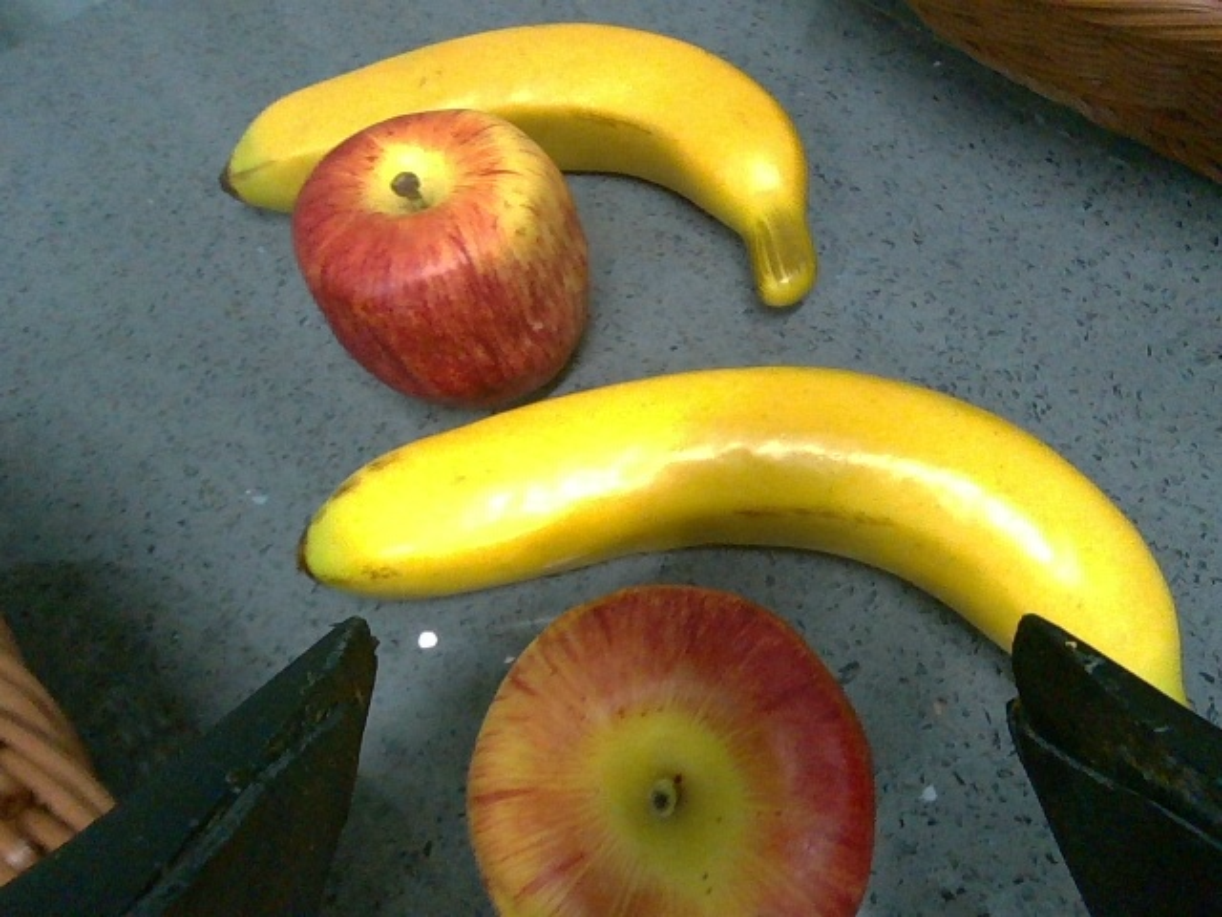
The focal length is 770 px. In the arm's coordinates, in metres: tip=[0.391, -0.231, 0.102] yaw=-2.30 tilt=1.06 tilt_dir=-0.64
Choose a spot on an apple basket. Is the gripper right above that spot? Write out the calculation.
Apple basket: at (52, 793)
Going straight down, the gripper lands at: (683, 663)
Error right in the picture ≈ -0.096 m
Error up in the picture ≈ -0.019 m
Picture right, in the arm's axes = (cos(yaw), sin(yaw)) = (cos(-2.30), sin(-2.30)) = (-0.666, -0.746)
Picture up, in the arm's axes = (-sin(yaw), cos(yaw)) = (0.746, -0.666)
Move = error right × picture right + error up × picture up = -0.096 × (-0.666, -0.746) + (-0.019) × (0.746, -0.666) = (0.050, 0.084) m
Goal = tip + move = (0.391, -0.231) + (0.050, 0.084) = (0.441, -0.147) m
Length of the move = √(0.050² + 0.084²) = 0.098 m
Lined up (within 0.02 m)? 0.098 ≥ 0.02, so no
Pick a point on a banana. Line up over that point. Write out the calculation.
Banana: at (892, 476)
Going straight down, the gripper lands at: (683, 663)
Error right in the picture ≈ 0.043 m
Error up in the picture ≈ 0.045 m
Picture right, in the arm's axes = (cos(yaw), sin(yaw)) = (cos(-2.30), sin(-2.30)) = (-0.666, -0.746)
Picture up, in the arm's axes = (-sin(yaw), cos(yaw)) = (0.746, -0.666)
Move = error right × picture right + error up × picture up = 0.043 × (-0.666, -0.746) + 0.045 × (0.746, -0.666) = (0.005, -0.062) m
Goal = tip + move = (0.391, -0.231) + (0.005, -0.062) = (0.396, -0.293) m
Length of the move = √(0.005² + (-0.062)²) = 0.062 m
Lined up already (within 0.02 m)? 0.062 ≥ 0.02, so no
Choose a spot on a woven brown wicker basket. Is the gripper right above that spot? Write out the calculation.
Woven brown wicker basket: at (1135, 65)
Going straight down, the gripper lands at: (683, 663)
Error right in the picture ≈ 0.127 m
Error up in the picture ≈ 0.166 m
Picture right, in the arm's axes = (cos(yaw), sin(yaw)) = (cos(-2.30), sin(-2.30)) = (-0.666, -0.746)
Picture up, in the arm's axes = (-sin(yaw), cos(yaw)) = (0.746, -0.666)
Move = error right × picture right + error up × picture up = 0.127 × (-0.666, -0.746) + 0.166 × (0.746, -0.666) = (0.039, -0.205) m
Goal = tip + move = (0.391, -0.231) + (0.039, -0.205) = (0.430, -0.436) m
Length of the move = √(0.039² + (-0.205)²) = 0.209 m
Lined up (within 0.02 m)? 0.209 ≥ 0.02, so no
